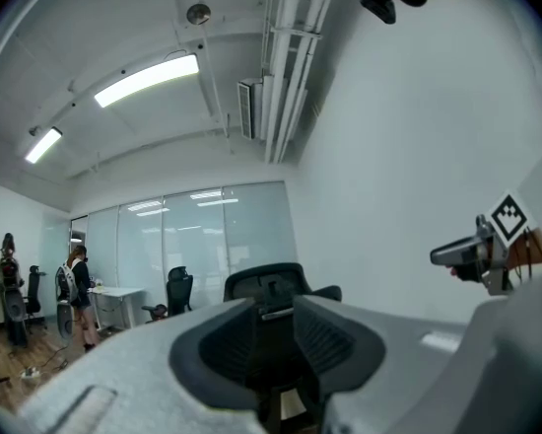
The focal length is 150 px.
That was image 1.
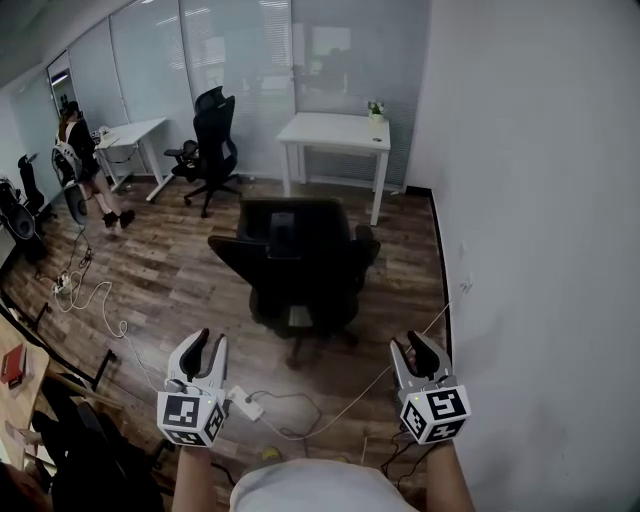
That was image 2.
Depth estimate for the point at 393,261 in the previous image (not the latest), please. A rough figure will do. Depth: 3 feet.
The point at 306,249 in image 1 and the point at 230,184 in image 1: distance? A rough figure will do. I'd say 5 feet.
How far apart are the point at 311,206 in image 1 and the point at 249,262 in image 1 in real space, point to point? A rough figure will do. Around 4 feet.
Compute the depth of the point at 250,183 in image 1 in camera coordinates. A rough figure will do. Roughly 8 feet from the viewpoint.
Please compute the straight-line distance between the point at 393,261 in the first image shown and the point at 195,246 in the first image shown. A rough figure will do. Close to 8 feet.
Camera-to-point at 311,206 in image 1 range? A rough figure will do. About 7 feet.
